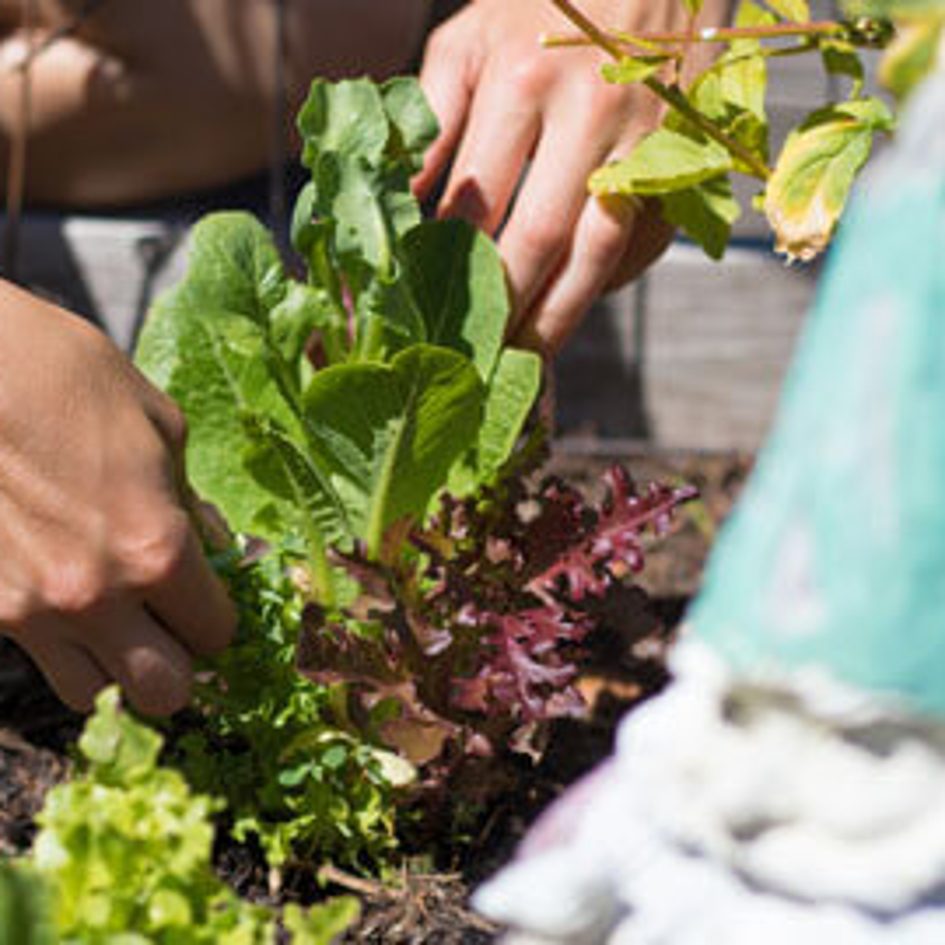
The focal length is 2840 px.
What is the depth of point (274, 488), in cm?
95.6
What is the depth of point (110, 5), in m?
1.413
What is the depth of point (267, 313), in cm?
94.7
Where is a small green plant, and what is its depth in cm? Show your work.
Pixel: (376, 502)
Edges: (341, 82), (390, 859)
Size in the image = √((390 - 341)² + (859 - 82)²) = 779 px
True size ≈ 26.0 cm
Distance = focal length × true size / size in the image = 2840 × 26.0 / 779 = 94.8 cm
